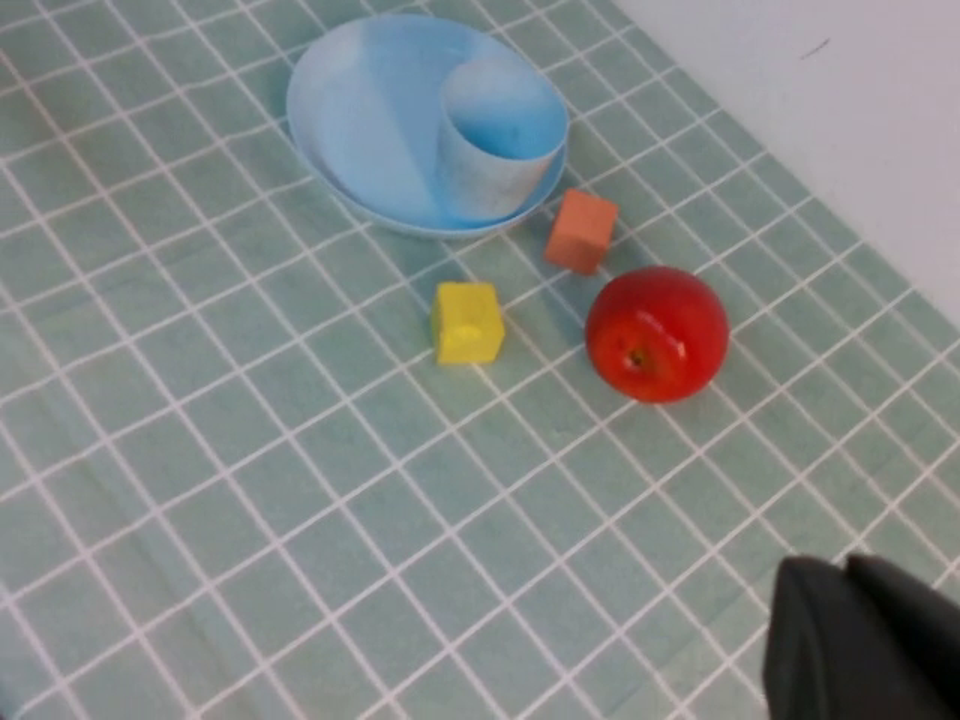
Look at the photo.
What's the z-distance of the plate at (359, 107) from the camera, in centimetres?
Looks like 61.7 centimetres.
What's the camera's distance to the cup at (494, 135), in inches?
Depth: 23.2 inches.
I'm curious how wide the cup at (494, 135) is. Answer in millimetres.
Maybe 78 millimetres.
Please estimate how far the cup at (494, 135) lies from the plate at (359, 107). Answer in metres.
approx 0.098 metres
